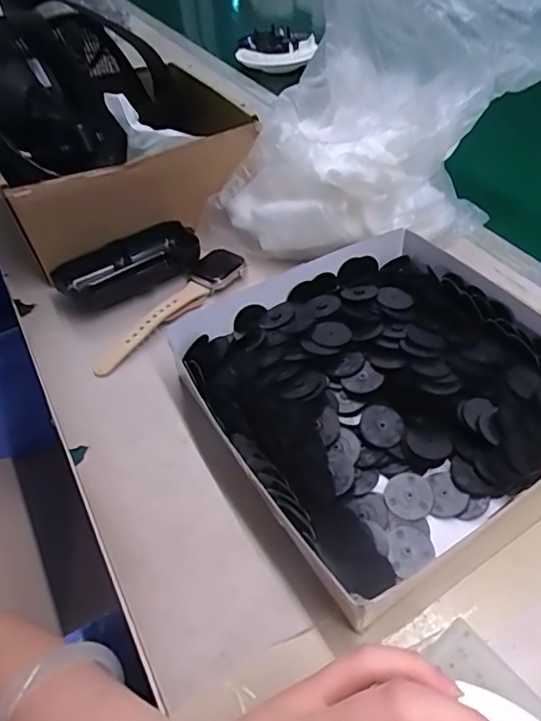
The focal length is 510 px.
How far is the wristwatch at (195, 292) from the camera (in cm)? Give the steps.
Edges: (93, 369), (243, 258)
Actual span ~ 14.2 cm
Span in pixels = sqrt((243 - 93)**2 + (369 - 258)**2) = 187 px
Depth = focal length * actual span / span in pixels = 510 * 14.2 / 187 = 38.7 cm
